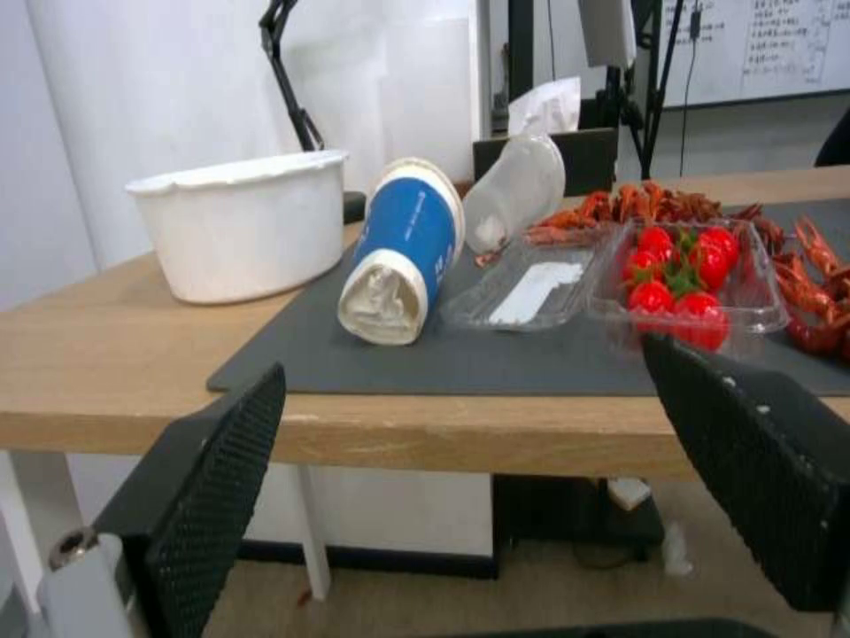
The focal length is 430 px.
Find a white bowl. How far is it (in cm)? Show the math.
Position in the image: (240, 231)
Edges: (154, 245), (342, 214)
Size in the image = √((342 − 154)² + (245 − 214)²) = 191 px
Real size ≈ 18.7 cm
Depth = focal length × real size / size in the image = 430 × 18.7 / 191 = 42.1 cm
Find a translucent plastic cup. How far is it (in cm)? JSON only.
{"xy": [521, 189], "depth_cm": 50.1}
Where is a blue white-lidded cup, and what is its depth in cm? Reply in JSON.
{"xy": [412, 237], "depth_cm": 31.3}
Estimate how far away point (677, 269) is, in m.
0.321
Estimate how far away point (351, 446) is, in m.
0.245
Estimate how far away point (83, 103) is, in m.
0.943
